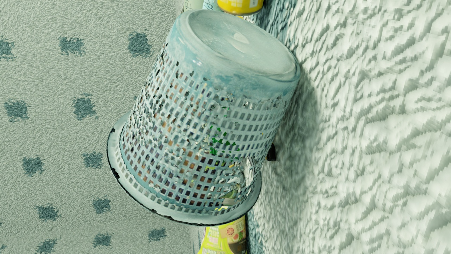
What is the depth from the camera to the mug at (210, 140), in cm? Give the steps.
Opposite edges: (212, 124), (212, 155)
True size across the view ~ 7.8 cm
Apparent size = 155 - 124 = 31 px
Focal length ~ 320 px
Distance from the camera = focal length * true size / apparent size = 320 * 7.8 / 31 = 80.5 cm
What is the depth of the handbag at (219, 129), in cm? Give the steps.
Opposite edges: (225, 106), (225, 157)
True size across the view ~ 10.7 cm
Apparent size = 157 - 106 = 51 px
Distance from the camera = focal length * true size / apparent size = 320 * 10.7 / 51 = 67.1 cm
